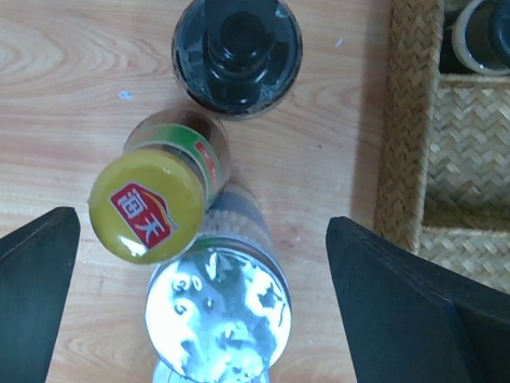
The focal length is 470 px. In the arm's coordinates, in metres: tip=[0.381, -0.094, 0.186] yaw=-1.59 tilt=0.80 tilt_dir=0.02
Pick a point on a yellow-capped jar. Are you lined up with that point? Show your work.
Yellow-capped jar: at (147, 206)
Spot straight below the gripper: (200, 224)
Gap right in the image: about -0.014 m
Gap up in the image: about 0.009 m
Image right, in the arm's axes = (cos(yaw), sin(yaw)) = (cos(-1.59), sin(-1.59)) = (-0.019, -1.000)
Image up, in the arm's axes = (-sin(yaw), cos(yaw)) = (1.000, -0.019)
Move = gap right * image right + gap up * image up = -0.014 * (-0.019, -1.000) + 0.009 * (1.000, -0.019) = (0.009, 0.014) m
New position = tip + move = (0.381, -0.094) + (0.009, 0.014) = (0.390, -0.080) m
Length of the move = sqrt(0.009^2 + 0.014^2) = 0.017 m
Lined up (within 0.02 m)? 0.017 < 0.02, so yes
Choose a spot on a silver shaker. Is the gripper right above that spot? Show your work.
Silver shaker: at (218, 308)
Spot straight below the gripper: (200, 224)
Gap right in the image: about 0.006 m
Gap up in the image: about -0.037 m
Image right, in the arm's axes = (cos(yaw), sin(yaw)) = (cos(-1.59), sin(-1.59)) = (-0.019, -1.000)
Image up, in the arm's axes = (-sin(yaw), cos(yaw)) = (1.000, -0.019)
Move = gap right * image right + gap up * image up = 0.006 * (-0.019, -1.000) + (-0.037) * (1.000, -0.019) = (-0.037, -0.005) m
New position = tip + move = (0.381, -0.094) + (-0.037, -0.005) = (0.344, -0.099) m
Length of the move = sqrt((-0.037)^2 + (-0.005)^2) = 0.037 m
Lined up (within 0.02 m)? 0.037 >= 0.02, so no
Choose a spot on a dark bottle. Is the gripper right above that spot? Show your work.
Dark bottle: at (235, 50)
Spot straight below the gripper: (200, 224)
Gap right in the image: about 0.011 m
Gap up in the image: about 0.063 m
Image right, in the arm's axes = (cos(yaw), sin(yaw)) = (cos(-1.59), sin(-1.59)) = (-0.019, -1.000)
Image up, in the arm's axes = (-sin(yaw), cos(yaw)) = (1.000, -0.019)
Move = gap right * image right + gap up * image up = 0.011 * (-0.019, -1.000) + 0.063 * (1.000, -0.019) = (0.063, -0.012) m
New position = tip + move = (0.381, -0.094) + (0.063, -0.012) = (0.444, -0.106) m
Length of the move = sqrt(0.063^2 + (-0.012)^2) = 0.064 m
Lined up (within 0.02 m)? 0.064 >= 0.02, so no
